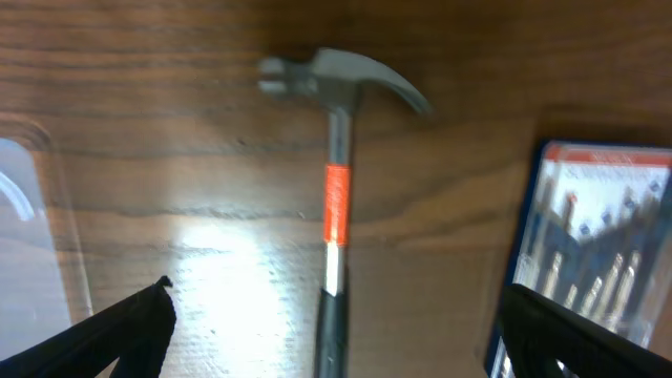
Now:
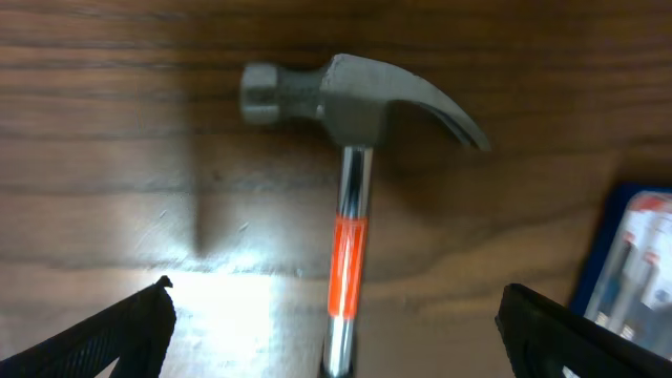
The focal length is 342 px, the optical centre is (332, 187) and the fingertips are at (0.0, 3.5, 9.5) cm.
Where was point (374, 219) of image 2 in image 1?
[356, 172]
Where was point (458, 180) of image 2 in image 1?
[416, 140]
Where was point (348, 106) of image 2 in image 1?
[332, 84]
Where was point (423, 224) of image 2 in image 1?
[394, 176]
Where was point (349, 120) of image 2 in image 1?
[333, 94]
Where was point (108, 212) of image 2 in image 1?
[164, 171]
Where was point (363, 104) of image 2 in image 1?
[343, 83]
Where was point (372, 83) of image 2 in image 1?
[347, 68]
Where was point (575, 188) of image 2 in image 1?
[507, 145]
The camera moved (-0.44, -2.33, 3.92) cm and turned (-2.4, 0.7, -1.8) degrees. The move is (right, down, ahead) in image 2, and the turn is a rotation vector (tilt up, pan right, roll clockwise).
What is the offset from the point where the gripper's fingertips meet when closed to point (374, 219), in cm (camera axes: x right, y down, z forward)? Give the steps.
Match in image 1: (356, 172)
Lens distortion: small
With the camera's turn undone = (356, 172) rotated by (2.4, -0.7, 1.8) degrees = (353, 158)
Shift in y = 158 - 219 = -61 px
Pixels from centre = 158 - 187 = -29 px
Depth = (focal length × move down - pixels from centre × move ahead) / shift = (342 × (-2.33) - (-29) × 3.92) / (-61) = (-796.86 - (-113.68)) / (-61) = -683.18 / (-61) = 11.2 cm
Right of the camera = (x - centre x) × depth / focal length = (374 - 332) × 11.2 / 342 = 1.4 cm
Down from the camera = (y - centre y) × depth / focal length = (219 - 187) × 11.2 / 342 = 1.0 cm
Offset = (right, down, depth) - fingertips = (1.4, 1.0, 11.2) - (0.0, 3.5, 9.5) = (1.4, -2.5, 1.7) cm
Is that point where the fingertips would close? no
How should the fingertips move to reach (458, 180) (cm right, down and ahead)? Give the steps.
Match in image 1: (416, 140)
Lens distortion: small
With the camera's turn undone = (416, 140) rotated by (2.4, -0.7, 1.8) degrees = (414, 128)
Shift in y = 128 - 180 = -52 px
Pixels from centre = 128 - 187 = -59 px
Depth = (focal length × move down - pixels from centre × move ahead) / shift = (342 × (-2.33) - (-59) × 3.92) / (-52) = (-796.86 - (-231.28)) / (-52) = -565.58 / (-52) = 10.9 cm
Right of the camera = (x - centre x) × depth / focal length = (458 - 332) × 10.9 / 342 = 4.0 cm
Down from the camera = (y - centre y) × depth / focal length = (180 - 187) × 10.9 / 342 = -0.2 cm
Offset = (right, down, depth) - fingertips = (4.0, -0.2, 10.9) - (0.0, 3.5, 9.5) = (4.0, -3.7, 1.4) cm
Is that point where the fingertips would close? no
